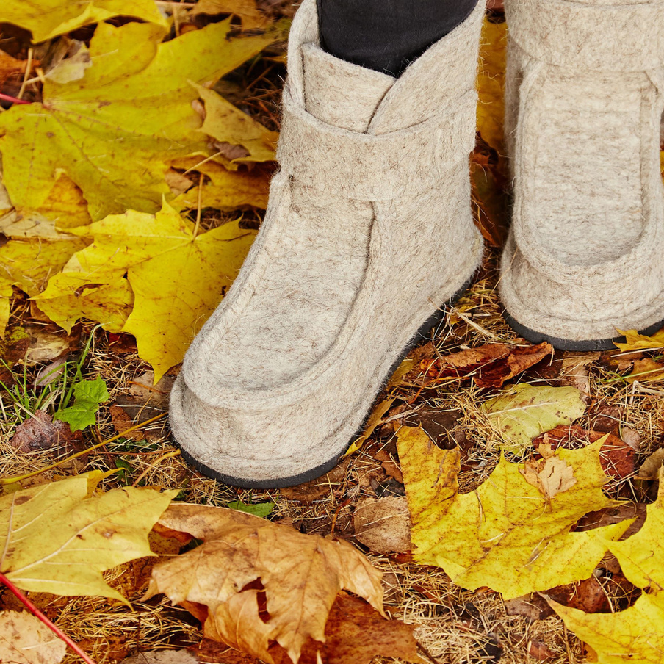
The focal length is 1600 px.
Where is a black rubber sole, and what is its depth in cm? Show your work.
Position in the image: (333, 461)
Edge pixels: (225, 485), (469, 287)
Apparent size = sqrt((469 - 225)^2 + (485 - 287)^2) = 314 px
Real size: about 16.7 cm
Distance = focal length * real size / apparent size = 1600 * 16.7 / 314 = 85.1 cm
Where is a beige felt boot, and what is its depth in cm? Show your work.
Position in the image: (335, 261)
Edge pixels: (236, 483), (480, 4)
Apparent size = sqrt((480 - 236)^2 + (483 - 4)^2) = 538 px
Real size: about 28.5 cm
Distance = focal length * real size / apparent size = 1600 * 28.5 / 538 = 84.8 cm
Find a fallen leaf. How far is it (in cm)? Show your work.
Position in the image: (274, 571)
Edge pixels: (159, 564), (380, 609)
Apparent size = sqrt((380 - 159)^2 + (609 - 564)^2) = 226 px
Real size: about 11.0 cm
Distance = focal length * real size / apparent size = 1600 * 11.0 / 226 = 77.9 cm
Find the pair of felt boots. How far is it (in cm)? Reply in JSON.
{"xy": [414, 203], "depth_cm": 85.6}
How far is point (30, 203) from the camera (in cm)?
99.4
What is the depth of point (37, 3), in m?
1.131
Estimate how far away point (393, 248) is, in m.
0.860
